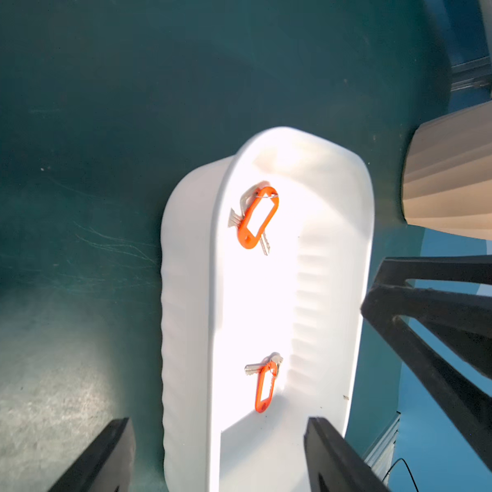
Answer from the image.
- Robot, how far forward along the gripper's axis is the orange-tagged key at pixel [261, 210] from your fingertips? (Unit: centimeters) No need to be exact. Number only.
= 14
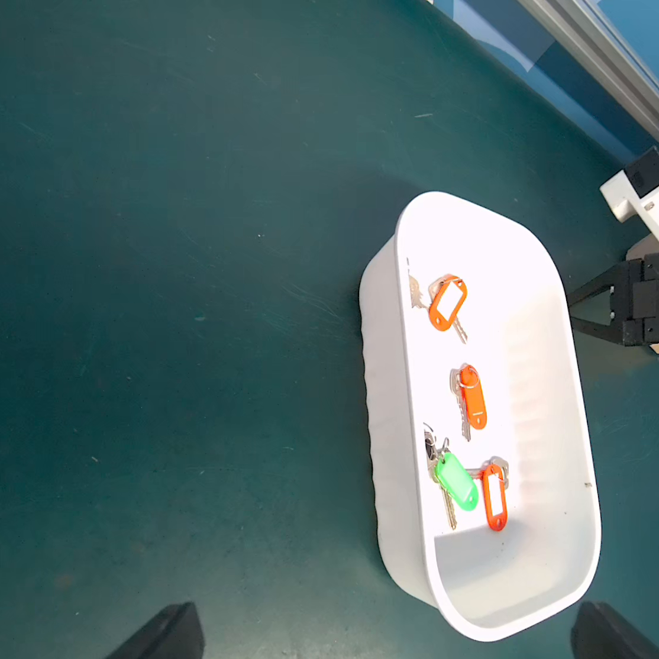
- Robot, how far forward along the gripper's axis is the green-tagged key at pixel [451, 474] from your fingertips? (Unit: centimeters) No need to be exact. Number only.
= 16
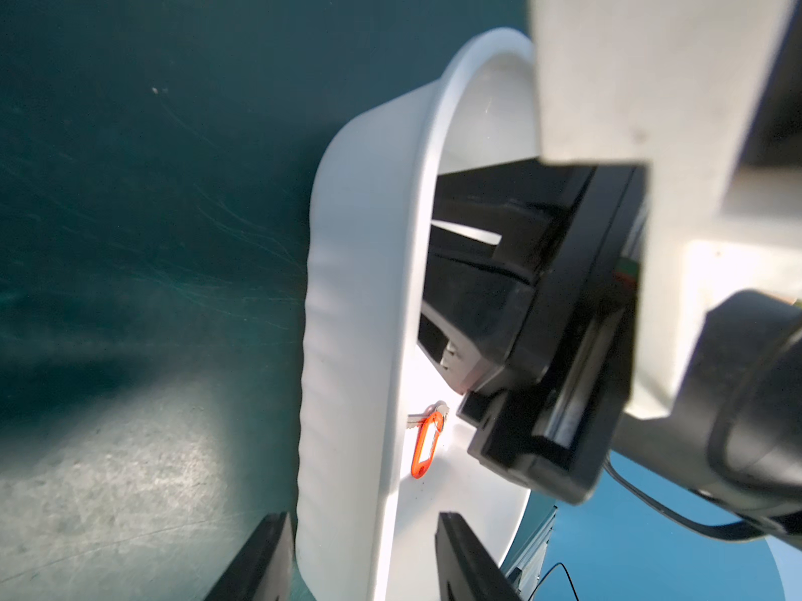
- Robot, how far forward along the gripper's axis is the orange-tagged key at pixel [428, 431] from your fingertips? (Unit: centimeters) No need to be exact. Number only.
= 11
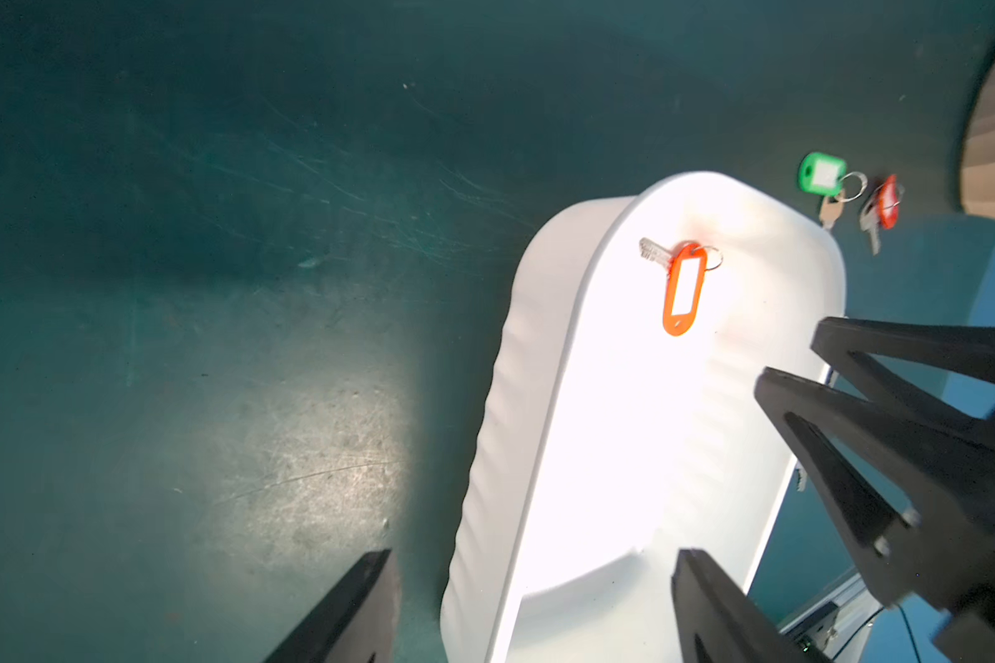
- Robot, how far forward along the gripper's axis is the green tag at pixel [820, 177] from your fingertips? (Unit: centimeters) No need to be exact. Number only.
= 21
